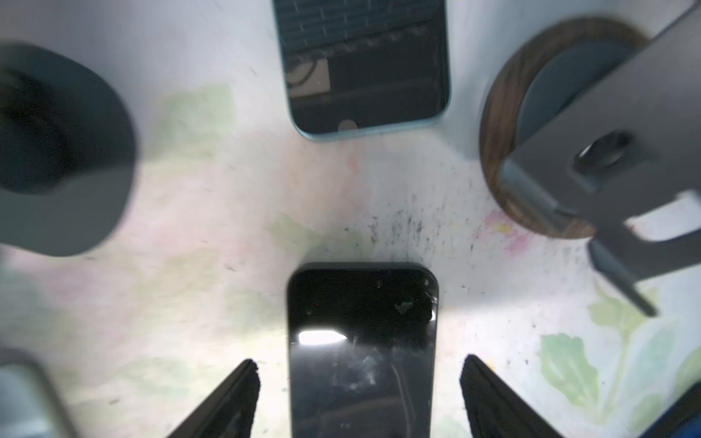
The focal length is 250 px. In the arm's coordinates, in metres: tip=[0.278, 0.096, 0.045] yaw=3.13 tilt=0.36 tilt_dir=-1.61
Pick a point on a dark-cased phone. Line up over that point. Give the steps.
Dark-cased phone: pixel (361, 311)
Going straight down, the gripper lands at: (353, 335)
Offset right in the image ≈ 0.004 m
Offset up in the image ≈ 0.011 m
Image right, in the arm's axes = (cos(yaw), sin(yaw)) = (cos(3.13), sin(3.13)) = (-1.000, 0.012)
Image up, in the arm's axes = (-sin(yaw), cos(yaw)) = (-0.012, -1.000)
Move = offset right × image right + offset up × image up = 0.004 × (-1.000, 0.012) + 0.011 × (-0.012, -1.000) = (-0.004, -0.011) m
Goal = tip + move = (0.278, 0.096) + (-0.004, -0.011) = (0.274, 0.085) m
Distance to move = √((-0.004)² + (-0.011)²) = 0.012 m
Lined up before moving (within 0.02 m)? 0.012 < 0.02, so yes
